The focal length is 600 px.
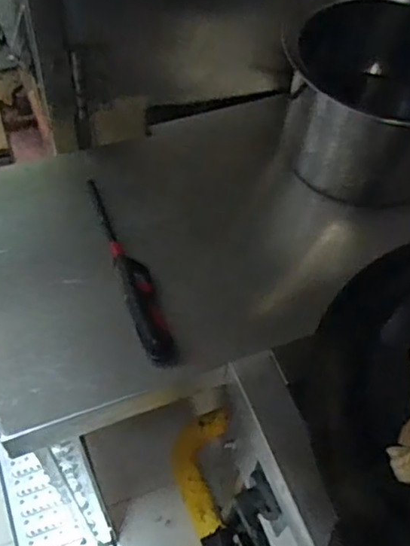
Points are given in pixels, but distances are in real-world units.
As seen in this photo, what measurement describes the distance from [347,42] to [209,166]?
9.68 inches

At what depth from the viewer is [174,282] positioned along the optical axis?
0.833 meters

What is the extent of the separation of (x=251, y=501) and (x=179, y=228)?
37.3 cm

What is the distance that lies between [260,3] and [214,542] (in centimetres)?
90.9

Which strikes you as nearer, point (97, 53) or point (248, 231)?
point (97, 53)

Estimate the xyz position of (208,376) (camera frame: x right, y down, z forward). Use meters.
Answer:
(0.004, 0.121, 0.688)

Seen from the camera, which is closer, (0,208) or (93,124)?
(0,208)

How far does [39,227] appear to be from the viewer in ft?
2.444

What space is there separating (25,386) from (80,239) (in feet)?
0.692

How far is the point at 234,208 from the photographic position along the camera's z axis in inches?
35.05

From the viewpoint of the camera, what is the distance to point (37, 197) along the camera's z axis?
767 millimetres

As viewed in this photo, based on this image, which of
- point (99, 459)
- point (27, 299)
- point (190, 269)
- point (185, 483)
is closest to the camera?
point (27, 299)

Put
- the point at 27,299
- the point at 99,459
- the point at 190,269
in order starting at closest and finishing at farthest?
1. the point at 27,299
2. the point at 190,269
3. the point at 99,459

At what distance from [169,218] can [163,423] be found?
67.6cm

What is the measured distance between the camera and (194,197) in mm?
850

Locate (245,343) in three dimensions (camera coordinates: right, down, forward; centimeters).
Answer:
(6.1, 10.8, 90.0)

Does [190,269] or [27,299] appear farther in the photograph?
[190,269]

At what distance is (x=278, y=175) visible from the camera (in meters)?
0.911

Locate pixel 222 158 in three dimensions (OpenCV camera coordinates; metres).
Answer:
(0.025, -0.161, 0.869)

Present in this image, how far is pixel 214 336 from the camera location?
34.34 inches

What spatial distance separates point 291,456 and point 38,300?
338 millimetres

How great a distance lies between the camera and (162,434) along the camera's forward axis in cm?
133.8

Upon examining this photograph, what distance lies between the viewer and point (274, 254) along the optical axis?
3.007 feet
